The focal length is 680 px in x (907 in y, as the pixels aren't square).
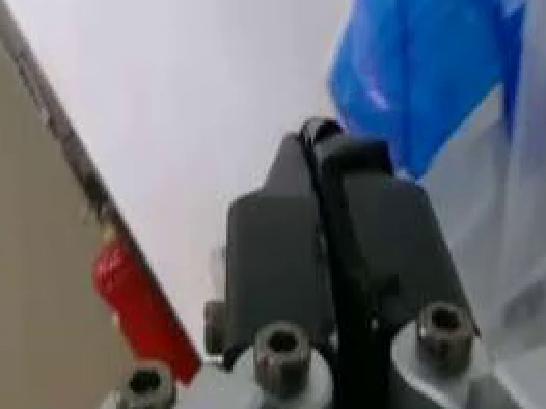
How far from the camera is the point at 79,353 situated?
2256 mm

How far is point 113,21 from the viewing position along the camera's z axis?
2.527 feet

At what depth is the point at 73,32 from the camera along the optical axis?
840mm

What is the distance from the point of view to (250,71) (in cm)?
65.8

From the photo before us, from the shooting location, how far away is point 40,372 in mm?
2185

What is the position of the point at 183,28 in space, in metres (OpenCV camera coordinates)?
(-0.094, -0.138, 0.698)

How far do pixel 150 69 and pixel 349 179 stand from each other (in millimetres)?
672

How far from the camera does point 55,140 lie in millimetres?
2248

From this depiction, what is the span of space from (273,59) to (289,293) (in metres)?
0.54

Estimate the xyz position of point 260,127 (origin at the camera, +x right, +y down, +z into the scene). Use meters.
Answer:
(-0.014, -0.059, 0.688)

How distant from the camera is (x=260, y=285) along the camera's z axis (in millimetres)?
104

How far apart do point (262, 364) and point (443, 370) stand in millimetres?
24

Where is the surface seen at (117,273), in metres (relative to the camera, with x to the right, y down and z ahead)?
(-0.240, 0.078, 1.029)

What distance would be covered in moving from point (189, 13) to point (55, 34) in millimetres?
284

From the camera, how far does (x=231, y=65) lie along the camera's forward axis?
0.67m

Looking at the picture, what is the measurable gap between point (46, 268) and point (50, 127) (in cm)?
35.6

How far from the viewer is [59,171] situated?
2.27 meters
